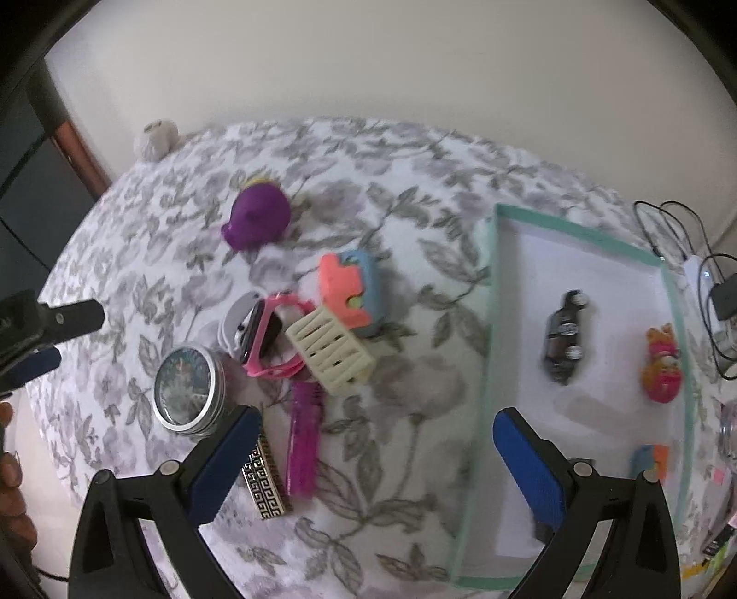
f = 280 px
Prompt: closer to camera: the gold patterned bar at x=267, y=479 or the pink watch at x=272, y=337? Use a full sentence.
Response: Checking the gold patterned bar at x=267, y=479 against the pink watch at x=272, y=337, the one with less depth is the gold patterned bar.

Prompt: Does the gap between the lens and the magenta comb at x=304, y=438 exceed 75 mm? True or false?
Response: True.

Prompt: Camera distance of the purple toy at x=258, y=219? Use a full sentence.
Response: The purple toy at x=258, y=219 is at a depth of 223 mm.

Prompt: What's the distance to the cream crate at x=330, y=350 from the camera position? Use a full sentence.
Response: The cream crate at x=330, y=350 sits 157 mm from the camera.

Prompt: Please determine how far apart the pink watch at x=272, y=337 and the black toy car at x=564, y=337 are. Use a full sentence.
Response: The direct distance between the pink watch at x=272, y=337 and the black toy car at x=564, y=337 works out to 210 mm.

